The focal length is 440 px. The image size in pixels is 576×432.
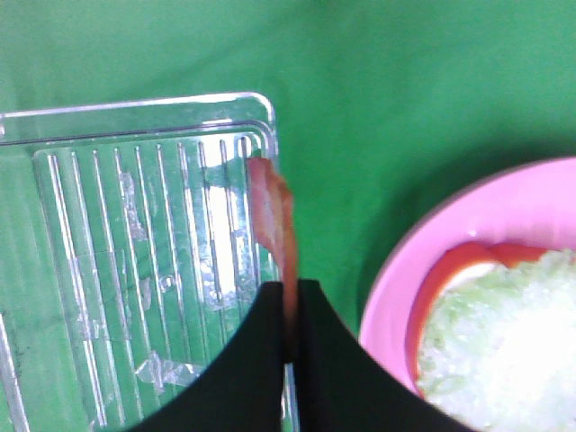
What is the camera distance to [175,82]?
0.733 ft

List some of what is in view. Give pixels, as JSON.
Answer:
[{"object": "thin pinkish-red bacon strip", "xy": [272, 211]}]

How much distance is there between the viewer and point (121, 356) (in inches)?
10.11

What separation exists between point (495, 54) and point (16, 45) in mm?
236

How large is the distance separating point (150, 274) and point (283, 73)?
0.427 ft

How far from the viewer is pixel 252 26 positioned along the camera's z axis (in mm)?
218

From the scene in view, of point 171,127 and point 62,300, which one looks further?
point 62,300

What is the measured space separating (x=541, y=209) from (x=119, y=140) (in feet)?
0.721

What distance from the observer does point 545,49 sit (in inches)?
8.74

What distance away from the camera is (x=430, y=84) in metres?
0.225

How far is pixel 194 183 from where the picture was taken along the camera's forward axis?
236 mm

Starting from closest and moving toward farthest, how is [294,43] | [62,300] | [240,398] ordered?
[240,398] < [294,43] < [62,300]

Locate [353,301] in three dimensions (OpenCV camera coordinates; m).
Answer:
(0.038, 0.059, 0.251)

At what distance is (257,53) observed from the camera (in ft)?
0.724

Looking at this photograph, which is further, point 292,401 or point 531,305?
point 292,401

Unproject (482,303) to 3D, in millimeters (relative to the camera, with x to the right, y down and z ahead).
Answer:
(99, 54, 225)

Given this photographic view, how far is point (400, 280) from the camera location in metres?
0.232

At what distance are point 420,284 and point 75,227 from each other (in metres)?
0.189
